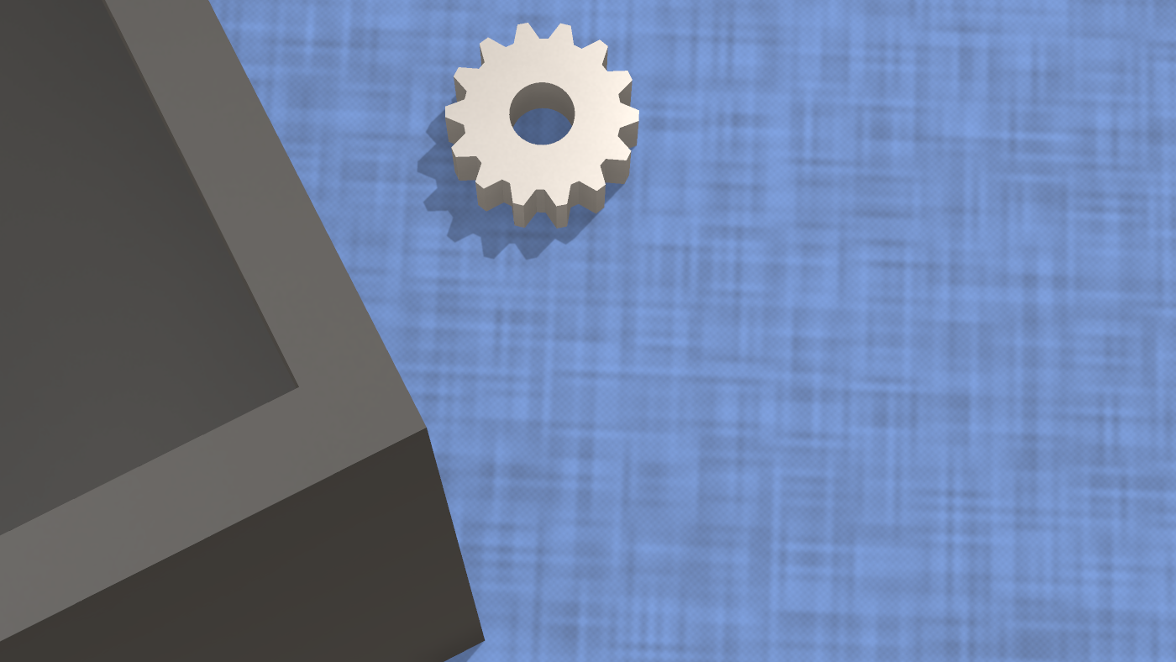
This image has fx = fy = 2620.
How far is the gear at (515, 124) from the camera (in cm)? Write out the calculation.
Physical size ~ 3.8 cm
Edges: (446, 123), (638, 127)
Size in pixels = sqrt((638 - 446)**2 + (127 - 123)**2) = 192 px
Distance from the camera = focal length * physical size / size in pixels = 2620 * 3.8 / 192 = 51.9 cm
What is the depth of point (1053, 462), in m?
0.520
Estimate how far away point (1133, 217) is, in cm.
53.2
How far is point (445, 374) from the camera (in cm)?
52.3
